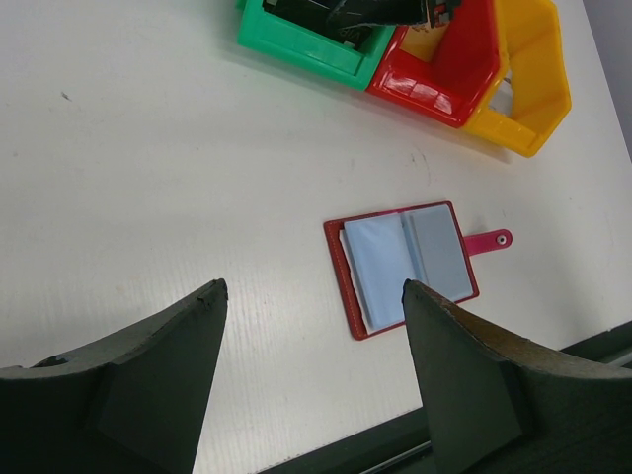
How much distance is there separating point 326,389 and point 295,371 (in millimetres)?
30

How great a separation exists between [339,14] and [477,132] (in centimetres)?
19.9

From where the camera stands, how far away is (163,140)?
280 mm

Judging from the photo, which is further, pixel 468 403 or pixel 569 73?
pixel 569 73

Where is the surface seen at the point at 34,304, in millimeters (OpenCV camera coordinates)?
(-166, 36, 223)

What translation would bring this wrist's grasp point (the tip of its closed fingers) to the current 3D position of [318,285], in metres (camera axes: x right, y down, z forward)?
(0.002, 0.017, 0.167)

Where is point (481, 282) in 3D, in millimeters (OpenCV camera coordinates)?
(174, 42, 412)

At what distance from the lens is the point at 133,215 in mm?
260

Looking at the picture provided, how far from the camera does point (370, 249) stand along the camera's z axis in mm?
339

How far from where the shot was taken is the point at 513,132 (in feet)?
1.407

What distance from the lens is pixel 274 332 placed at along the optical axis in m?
0.291

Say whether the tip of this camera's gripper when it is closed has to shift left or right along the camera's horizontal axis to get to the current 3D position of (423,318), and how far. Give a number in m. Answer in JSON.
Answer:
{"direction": "right", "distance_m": 0.035}

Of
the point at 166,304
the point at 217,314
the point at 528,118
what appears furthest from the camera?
the point at 528,118

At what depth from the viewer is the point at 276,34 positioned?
0.300m

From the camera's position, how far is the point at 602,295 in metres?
0.522

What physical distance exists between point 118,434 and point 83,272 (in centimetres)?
20.0

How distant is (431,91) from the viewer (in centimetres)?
36.9

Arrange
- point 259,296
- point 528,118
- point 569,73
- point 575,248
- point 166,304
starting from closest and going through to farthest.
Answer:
point 166,304
point 259,296
point 528,118
point 575,248
point 569,73

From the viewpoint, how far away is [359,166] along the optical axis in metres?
0.363

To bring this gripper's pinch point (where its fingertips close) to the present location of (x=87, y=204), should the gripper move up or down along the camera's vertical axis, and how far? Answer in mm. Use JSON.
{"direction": "up", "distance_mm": 42}

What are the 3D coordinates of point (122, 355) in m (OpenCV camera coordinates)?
(-0.040, 0.023, 0.078)

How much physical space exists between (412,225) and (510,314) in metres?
0.164

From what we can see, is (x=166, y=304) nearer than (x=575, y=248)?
Yes

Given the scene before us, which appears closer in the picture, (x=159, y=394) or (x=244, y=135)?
(x=159, y=394)

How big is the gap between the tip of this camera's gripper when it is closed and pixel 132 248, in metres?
0.161

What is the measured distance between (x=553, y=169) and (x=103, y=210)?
54.5 cm

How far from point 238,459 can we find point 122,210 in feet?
0.606
